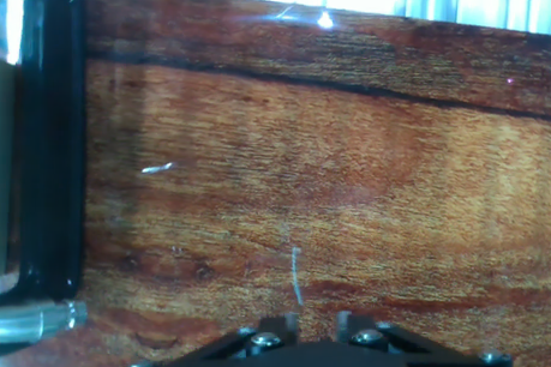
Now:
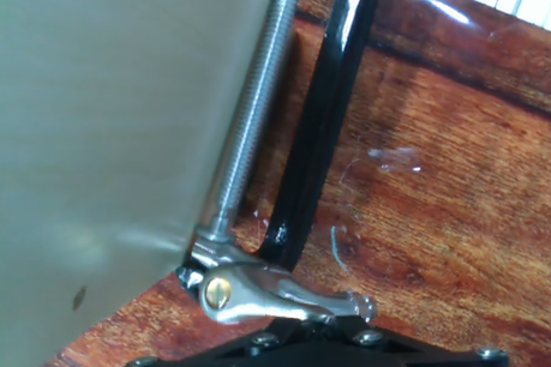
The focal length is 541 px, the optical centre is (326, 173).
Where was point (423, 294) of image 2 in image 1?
[217, 285]
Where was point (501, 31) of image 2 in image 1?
[213, 11]
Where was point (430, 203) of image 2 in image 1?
[198, 193]
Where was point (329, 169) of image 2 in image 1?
[87, 188]
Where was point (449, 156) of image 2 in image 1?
[203, 143]
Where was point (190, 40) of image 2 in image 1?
out of view
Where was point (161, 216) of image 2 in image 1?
out of view
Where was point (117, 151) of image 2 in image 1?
out of view
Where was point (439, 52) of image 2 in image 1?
[161, 45]
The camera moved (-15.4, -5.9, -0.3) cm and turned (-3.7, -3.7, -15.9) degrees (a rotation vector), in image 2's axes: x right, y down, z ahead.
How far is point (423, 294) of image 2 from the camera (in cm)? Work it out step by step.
In image 1: (217, 285)
Lens distortion: small
Corrected for the turn = (217, 285) rotated by (3.7, 3.7, 15.9) degrees = (232, 220)
Shift in x = 232 - 423 = -191 px
Pixels from centre = 232 - 326 = -94 px
Depth = (focal length · move right - pixels from centre · move ahead) / shift = (541 · (-15.4) - (-94) · (-0.3)) / (-191) = (-8331.4 - 28.2) / (-191) = -8359.6 / (-191) = 43.8 cm
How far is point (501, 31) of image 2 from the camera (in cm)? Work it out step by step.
In image 1: (213, 11)
Lens distortion: small
Corrected for the turn = (213, 11) rotated by (3.7, 3.7, 15.9) degrees = (300, -46)
Shift in x = 300 - 501 = -201 px
Pixels from centre = 300 - 326 = -26 px
Depth = (focal length · move right - pixels from centre · move ahead) / shift = (541 · (-15.4) - (-26) · (-0.3)) / (-201) = (-8331.4 - 7.8) / (-201) = -8339.2 / (-201) = 41.5 cm
